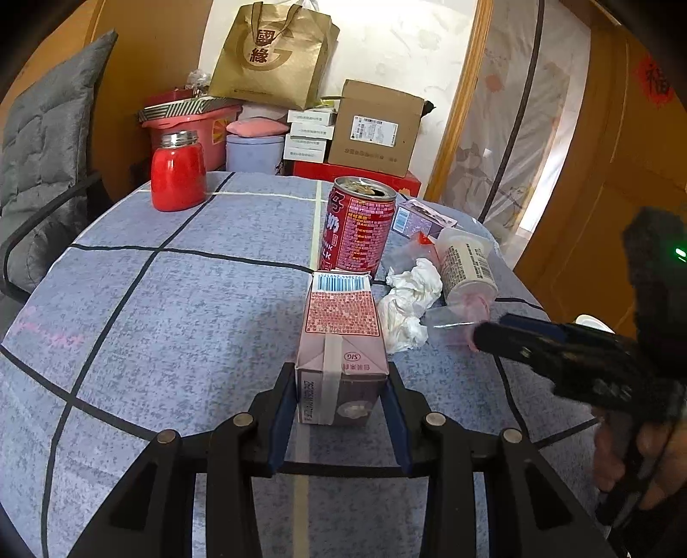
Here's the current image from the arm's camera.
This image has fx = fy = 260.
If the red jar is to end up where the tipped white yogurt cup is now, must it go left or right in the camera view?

right

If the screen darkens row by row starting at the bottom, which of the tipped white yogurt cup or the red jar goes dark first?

the tipped white yogurt cup

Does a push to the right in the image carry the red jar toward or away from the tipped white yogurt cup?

toward

